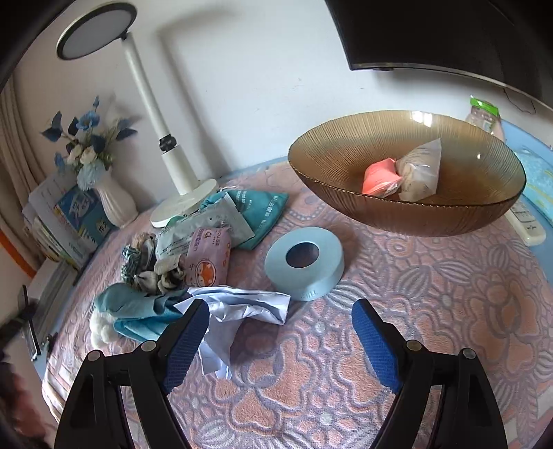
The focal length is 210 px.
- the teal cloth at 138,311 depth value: 6.0 inches
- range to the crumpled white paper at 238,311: 5.4 inches
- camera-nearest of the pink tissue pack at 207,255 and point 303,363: Point 303,363
